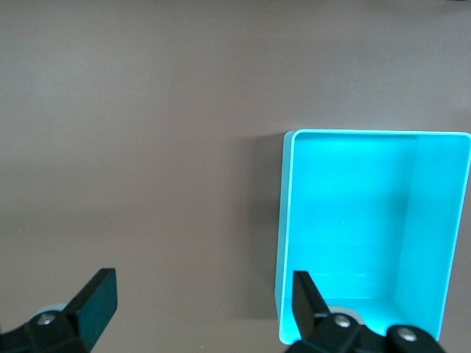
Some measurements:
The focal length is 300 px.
- Sideways move to line up with the turquoise bin at pixel x=372, y=198, please. Report lengths in centimetres. Format: JSON Count right as positive.
- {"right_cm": 26.1}
- How far ahead, along the approach direction, is the turquoise bin at pixel x=372, y=198 from the gripper fingers (centimetres)? Format: JSON
- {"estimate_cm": 33.8}
